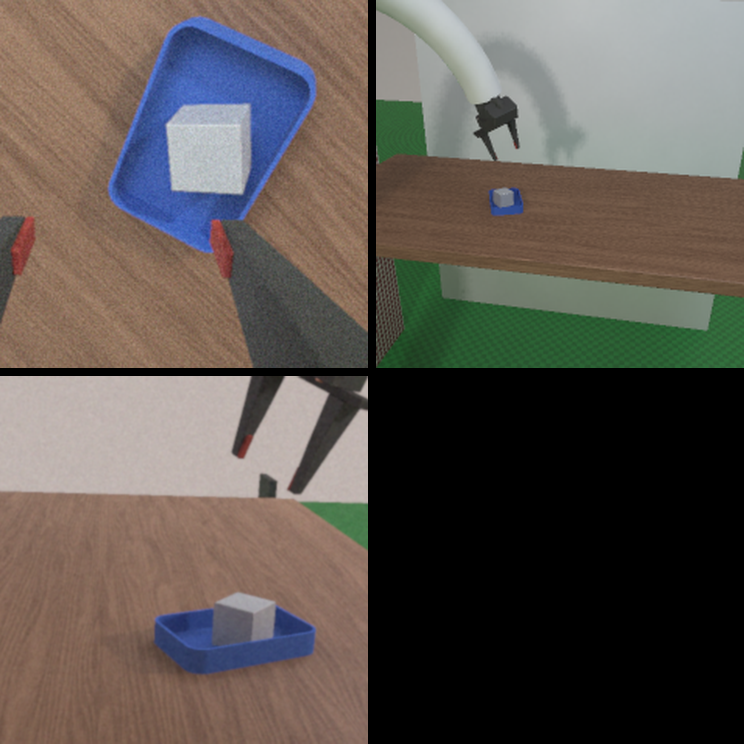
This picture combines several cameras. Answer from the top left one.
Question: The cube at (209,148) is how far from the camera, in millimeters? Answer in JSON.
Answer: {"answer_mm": 209}

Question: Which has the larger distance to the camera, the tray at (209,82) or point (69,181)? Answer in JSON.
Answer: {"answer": "point (69,181)"}

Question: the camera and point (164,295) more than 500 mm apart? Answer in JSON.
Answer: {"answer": false}

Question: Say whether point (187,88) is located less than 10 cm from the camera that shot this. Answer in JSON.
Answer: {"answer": false}

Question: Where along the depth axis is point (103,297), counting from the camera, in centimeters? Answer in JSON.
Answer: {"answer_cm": 31.2}

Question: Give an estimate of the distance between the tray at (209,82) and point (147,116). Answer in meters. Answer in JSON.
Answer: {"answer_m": 0.038}

